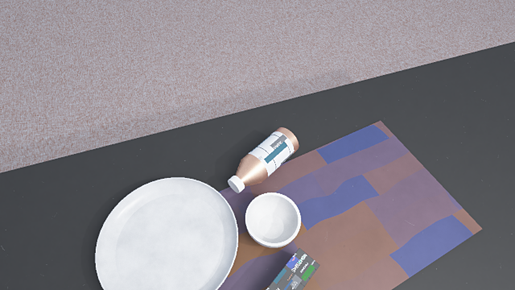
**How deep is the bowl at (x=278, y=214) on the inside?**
around 1.5 inches

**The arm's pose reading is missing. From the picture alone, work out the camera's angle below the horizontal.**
around 55°

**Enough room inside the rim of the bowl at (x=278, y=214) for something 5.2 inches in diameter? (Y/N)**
N

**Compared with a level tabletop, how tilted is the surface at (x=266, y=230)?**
around 0°

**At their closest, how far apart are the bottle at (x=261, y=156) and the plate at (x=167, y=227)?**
around 1.0 inches

